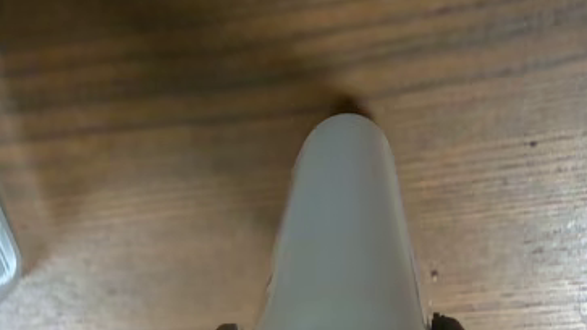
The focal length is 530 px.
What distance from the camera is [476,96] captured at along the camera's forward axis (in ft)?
0.464

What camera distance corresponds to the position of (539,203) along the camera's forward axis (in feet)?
0.491

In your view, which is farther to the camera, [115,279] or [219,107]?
[115,279]

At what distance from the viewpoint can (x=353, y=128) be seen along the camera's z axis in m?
0.142

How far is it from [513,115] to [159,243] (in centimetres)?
11.6

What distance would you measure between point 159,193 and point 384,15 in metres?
0.087

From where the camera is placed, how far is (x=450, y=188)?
0.499 feet

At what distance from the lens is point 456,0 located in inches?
5.25

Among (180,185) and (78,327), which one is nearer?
(180,185)

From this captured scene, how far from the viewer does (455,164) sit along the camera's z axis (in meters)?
0.149

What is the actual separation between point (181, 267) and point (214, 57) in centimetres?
7.2

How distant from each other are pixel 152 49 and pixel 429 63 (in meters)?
0.078

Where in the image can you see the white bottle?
(338,243)

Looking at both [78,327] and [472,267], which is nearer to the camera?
[472,267]

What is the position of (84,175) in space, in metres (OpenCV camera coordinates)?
(-0.066, 0.003, 0.169)

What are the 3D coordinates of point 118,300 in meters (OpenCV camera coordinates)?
(-0.061, 0.047, 0.185)

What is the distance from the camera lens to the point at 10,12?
15.3 centimetres

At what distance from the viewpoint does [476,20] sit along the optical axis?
0.134m
